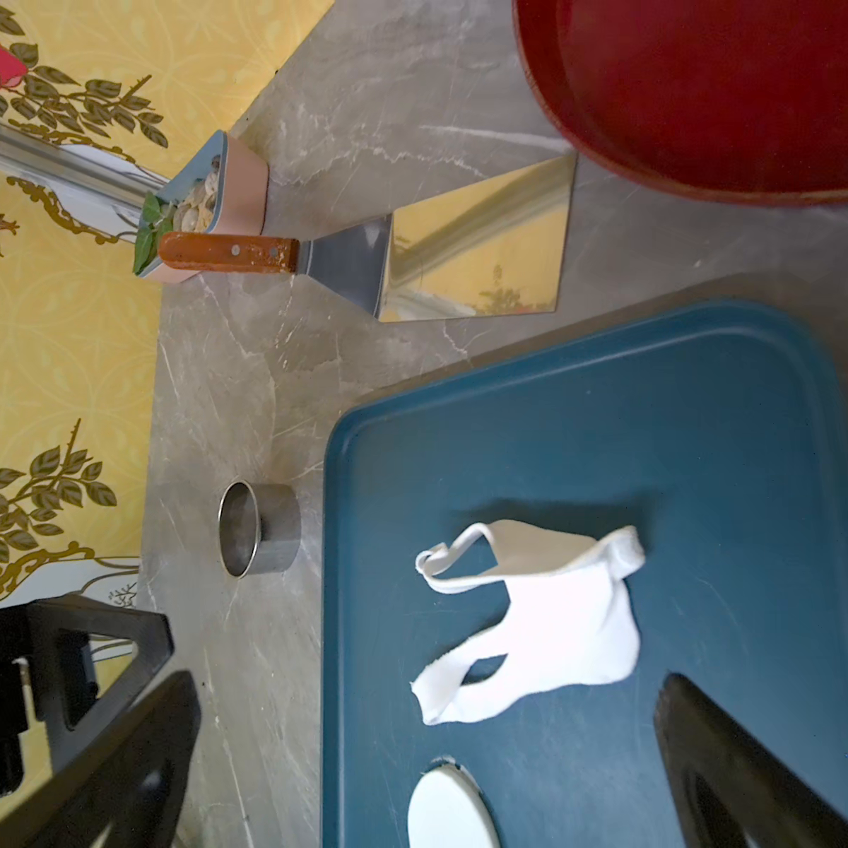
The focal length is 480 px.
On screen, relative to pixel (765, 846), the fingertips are higher.
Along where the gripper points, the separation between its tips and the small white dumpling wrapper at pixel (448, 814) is 6.5 centimetres.
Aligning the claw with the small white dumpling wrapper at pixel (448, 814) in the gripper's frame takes 1.3 centimetres to the right and 17.0 centimetres down.
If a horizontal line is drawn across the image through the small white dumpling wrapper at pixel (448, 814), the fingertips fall above it.
